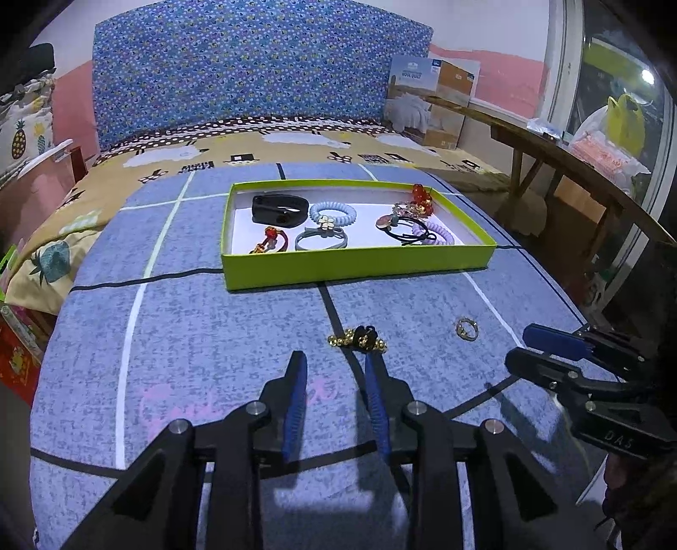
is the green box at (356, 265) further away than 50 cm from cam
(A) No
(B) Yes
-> A
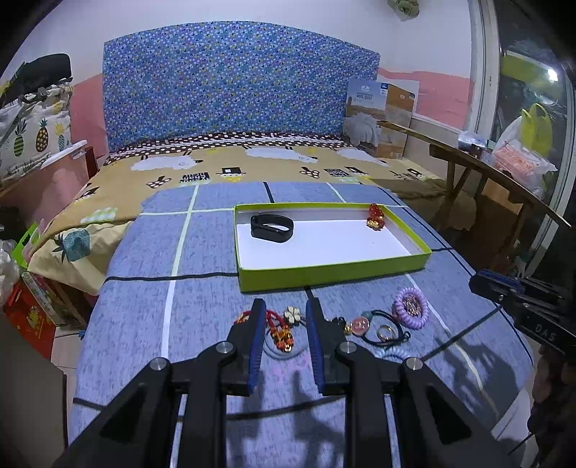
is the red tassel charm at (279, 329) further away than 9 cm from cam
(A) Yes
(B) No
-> A
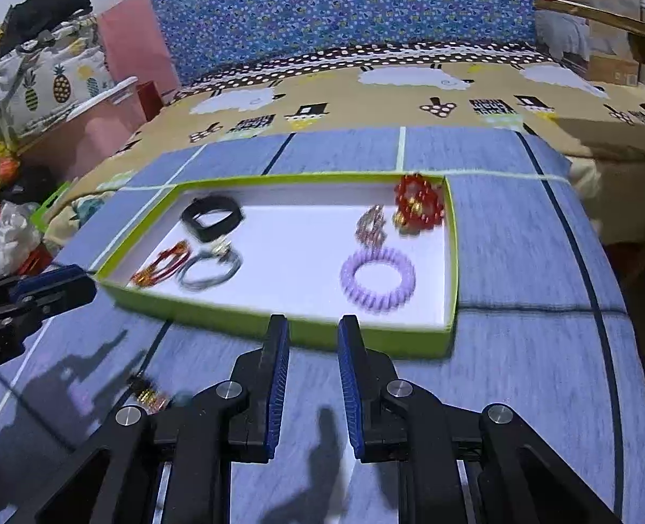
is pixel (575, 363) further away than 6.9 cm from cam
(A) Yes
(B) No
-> A
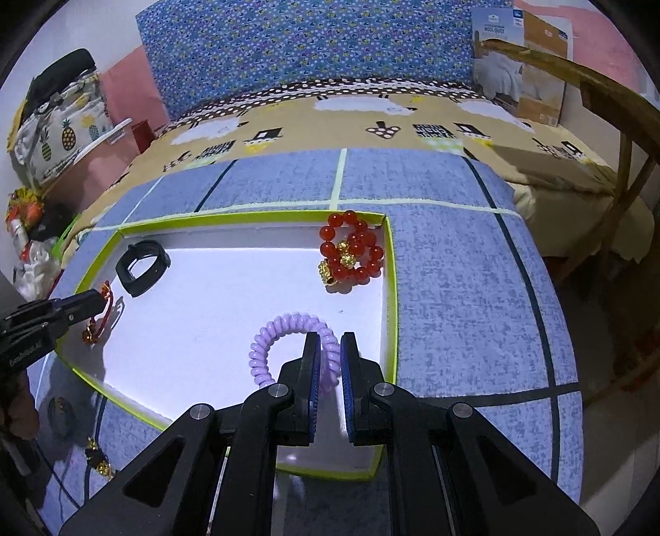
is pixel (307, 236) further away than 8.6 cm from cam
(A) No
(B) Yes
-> B
